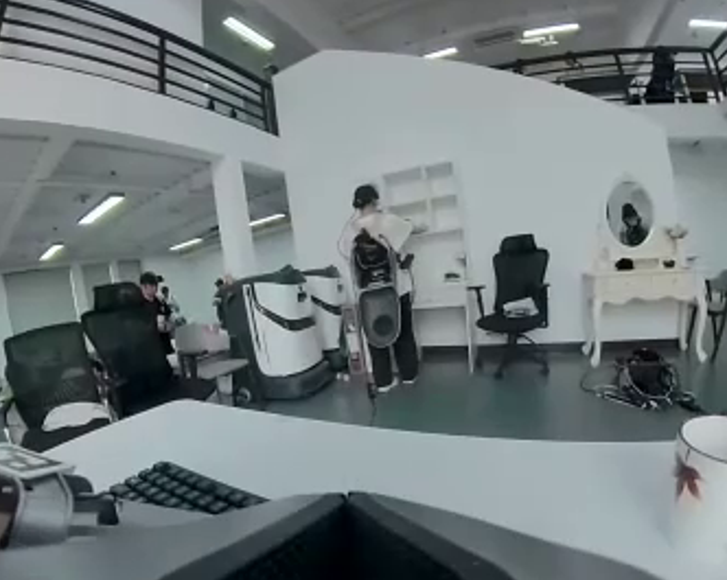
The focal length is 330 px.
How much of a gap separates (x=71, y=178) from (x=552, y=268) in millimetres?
4839

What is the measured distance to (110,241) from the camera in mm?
4998

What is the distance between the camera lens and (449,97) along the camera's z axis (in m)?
3.007

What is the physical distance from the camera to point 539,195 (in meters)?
2.780

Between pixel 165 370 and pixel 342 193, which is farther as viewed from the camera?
pixel 342 193

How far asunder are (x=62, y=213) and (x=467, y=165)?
16.409 feet

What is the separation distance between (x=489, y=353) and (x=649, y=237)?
1.796 metres

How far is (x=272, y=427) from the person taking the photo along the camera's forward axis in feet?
1.721

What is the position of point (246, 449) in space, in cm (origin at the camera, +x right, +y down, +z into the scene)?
(-18.1, 24.5, 45.3)

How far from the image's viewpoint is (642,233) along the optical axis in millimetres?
2437

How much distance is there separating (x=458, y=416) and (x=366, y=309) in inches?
41.00

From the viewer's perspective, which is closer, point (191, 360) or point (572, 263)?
point (191, 360)

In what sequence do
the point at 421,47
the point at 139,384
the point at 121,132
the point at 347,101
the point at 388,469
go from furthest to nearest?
1. the point at 421,47
2. the point at 347,101
3. the point at 121,132
4. the point at 139,384
5. the point at 388,469

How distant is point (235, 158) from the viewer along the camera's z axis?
10.506ft

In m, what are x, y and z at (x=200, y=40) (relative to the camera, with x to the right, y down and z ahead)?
(-1.770, -2.864, 3.068)

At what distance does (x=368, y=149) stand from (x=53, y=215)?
4197mm

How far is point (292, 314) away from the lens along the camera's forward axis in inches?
102.41

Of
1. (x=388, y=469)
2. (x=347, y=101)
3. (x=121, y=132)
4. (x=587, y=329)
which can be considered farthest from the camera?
(x=347, y=101)

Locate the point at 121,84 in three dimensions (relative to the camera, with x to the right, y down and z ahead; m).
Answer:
(-1.881, -1.705, 2.077)

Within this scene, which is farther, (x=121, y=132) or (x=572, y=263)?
(x=572, y=263)

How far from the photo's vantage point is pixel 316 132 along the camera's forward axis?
3.648m

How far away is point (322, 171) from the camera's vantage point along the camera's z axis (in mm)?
3655

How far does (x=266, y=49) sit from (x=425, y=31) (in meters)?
3.314
